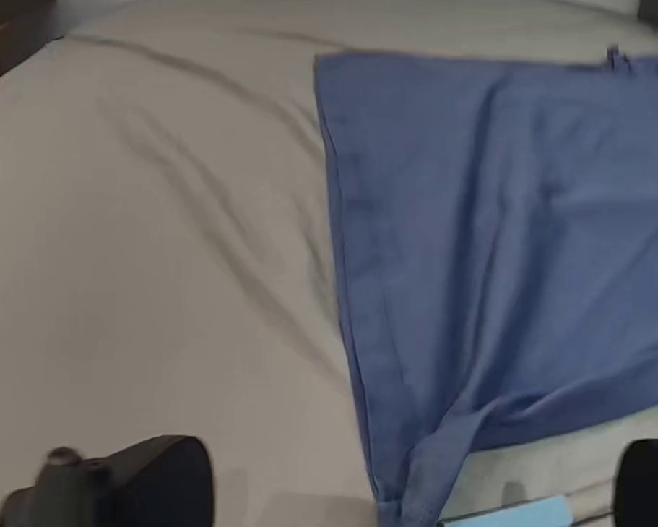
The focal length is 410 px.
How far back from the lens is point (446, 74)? 41 cm
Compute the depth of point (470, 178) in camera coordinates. 28 cm
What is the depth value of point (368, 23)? 61 cm
